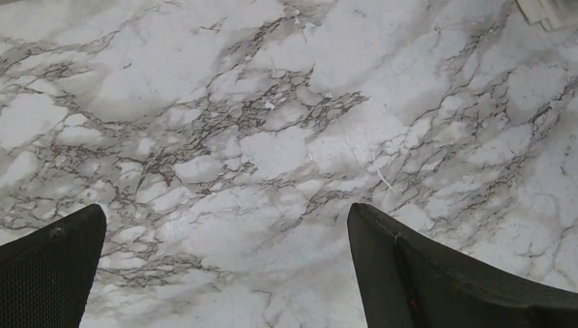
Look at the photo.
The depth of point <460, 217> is 15.3 inches.
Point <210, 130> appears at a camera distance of 13.9 inches.
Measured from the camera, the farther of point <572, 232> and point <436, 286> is point <572, 232>.
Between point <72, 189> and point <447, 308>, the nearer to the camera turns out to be point <447, 308>.
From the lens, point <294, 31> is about 15.2 inches away.
